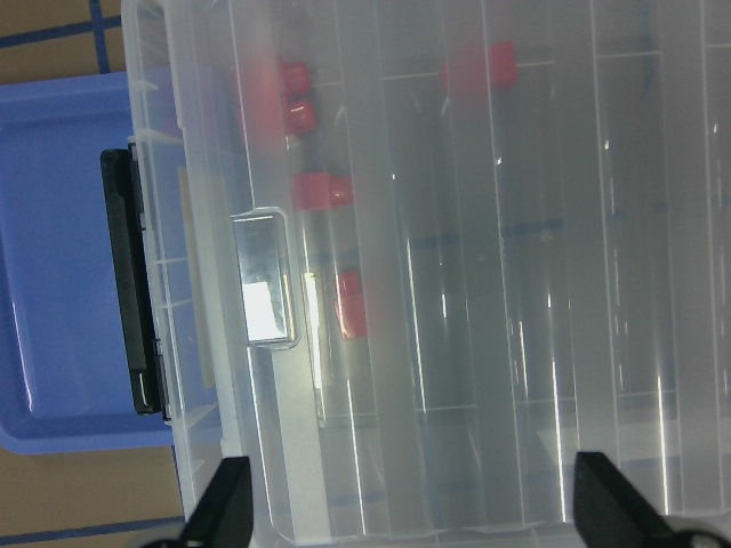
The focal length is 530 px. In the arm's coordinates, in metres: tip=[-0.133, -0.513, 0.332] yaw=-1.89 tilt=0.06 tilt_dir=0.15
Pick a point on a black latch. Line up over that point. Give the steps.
Black latch: at (120, 174)
Where the gripper would land: (394, 316)
Offset right in the image ≈ -0.176 m
Offset up in the image ≈ 0.116 m
Image right, in the arm's axes = (cos(yaw), sin(yaw)) = (cos(-1.89), sin(-1.89)) = (-0.314, -0.949)
Image up, in the arm's axes = (-sin(yaw), cos(yaw)) = (0.949, -0.314)
Move = offset right × image right + offset up × image up = -0.176 × (-0.314, -0.949) + 0.116 × (0.949, -0.314) = (0.165, 0.131) m
New position = tip + move = (-0.133, -0.513) + (0.165, 0.131) = (0.032, -0.382) m
Distance to move = √(0.165² + 0.131²) = 0.211 m
Lined up before moving (within 0.02 m)? 0.211 ≥ 0.02, so no
